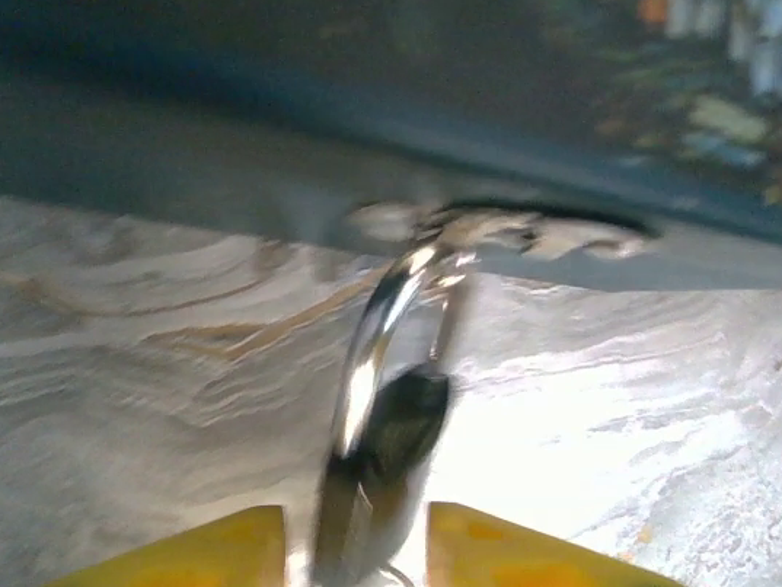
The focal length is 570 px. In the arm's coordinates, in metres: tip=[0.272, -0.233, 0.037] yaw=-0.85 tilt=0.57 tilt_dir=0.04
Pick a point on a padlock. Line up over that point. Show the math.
Padlock: at (388, 427)
Going straight down, the gripper lands at: (349, 534)
Gap right in the image ≈ 0.003 m
Gap up in the image ≈ 0.019 m
Image right, in the arm's axes = (cos(yaw), sin(yaw)) = (cos(-0.85), sin(-0.85)) = (0.660, -0.751)
Image up, in the arm's axes = (-sin(yaw), cos(yaw)) = (0.751, 0.660)
Move = gap right × image right + gap up × image up = 0.003 × (0.660, -0.751) + 0.019 × (0.751, 0.660) = (0.016, 0.010) m
New position = tip + move = (0.272, -0.233) + (0.016, 0.010) = (0.288, -0.223) m
Length of the move = √(0.016² + 0.010²) = 0.019 m
Lined up to begin with (within 0.02 m)? 0.019 < 0.02, so yes
